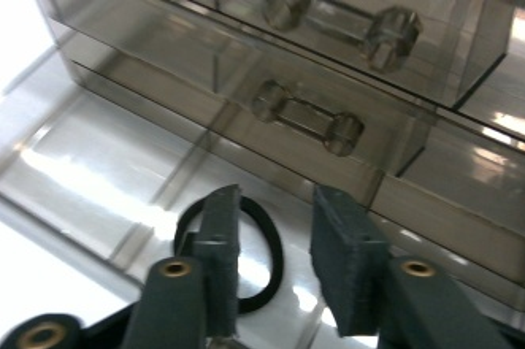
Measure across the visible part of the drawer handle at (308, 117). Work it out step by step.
True size ≈ 3.4 cm
Edge pixels: (258, 95), (357, 140)
Size in the image = √((357 − 258)² + (140 − 95)²) = 109 px
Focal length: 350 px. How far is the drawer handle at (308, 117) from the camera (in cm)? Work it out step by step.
Depth = focal length × true size / size in the image = 350 × 3.4 / 109 = 10.9 cm
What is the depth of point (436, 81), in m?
0.09
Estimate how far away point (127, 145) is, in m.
0.16
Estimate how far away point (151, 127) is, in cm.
16.7
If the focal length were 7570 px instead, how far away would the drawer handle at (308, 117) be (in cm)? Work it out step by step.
Depth = focal length × true size / size in the image = 7570 × 3.4 / 109 = 236.1 cm
